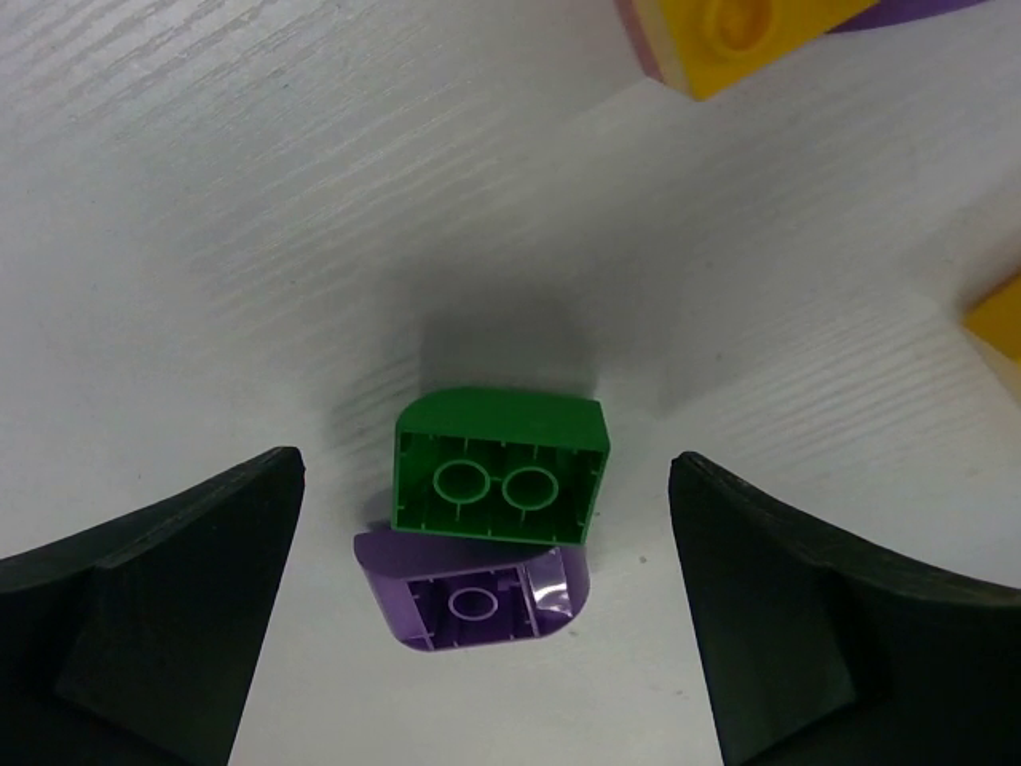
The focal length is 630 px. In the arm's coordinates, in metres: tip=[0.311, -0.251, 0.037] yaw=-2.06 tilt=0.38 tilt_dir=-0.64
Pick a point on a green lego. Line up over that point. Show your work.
Green lego: pixel (495, 463)
Where the gripper would land: (481, 463)
Error right in the image ~ 0.004 m
Error up in the image ~ 0.003 m
Image right, in the arm's axes = (cos(yaw), sin(yaw)) = (cos(-2.06), sin(-2.06)) = (-0.470, -0.883)
Image up, in the arm's axes = (-sin(yaw), cos(yaw)) = (0.883, -0.470)
Move = error right * image right + error up * image up = 0.004 * (-0.470, -0.883) + 0.003 * (0.883, -0.470) = (0.001, -0.005) m
New position = tip + move = (0.311, -0.251) + (0.001, -0.005) = (0.312, -0.256) m
Distance to move = sqrt(0.001**2 + (-0.005)**2) = 0.005 m
Already lined up (within 0.02 m)? 0.005 < 0.02, so yes
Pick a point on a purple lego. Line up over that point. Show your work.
Purple lego: pixel (449, 591)
Where the gripper would land: (481, 463)
Error right in the image ~ -0.009 m
Error up in the image ~ -0.041 m
Image right, in the arm's axes = (cos(yaw), sin(yaw)) = (cos(-2.06), sin(-2.06)) = (-0.470, -0.883)
Image up, in the arm's axes = (-sin(yaw), cos(yaw)) = (0.883, -0.470)
Move = error right * image right + error up * image up = -0.009 * (-0.470, -0.883) + (-0.041) * (0.883, -0.470) = (-0.032, 0.027) m
New position = tip + move = (0.311, -0.251) + (-0.032, 0.027) = (0.279, -0.224) m
Distance to move = sqrt((-0.032)**2 + 0.027**2) = 0.042 m
Already lined up (within 0.02 m)? 0.042 >= 0.02, so no
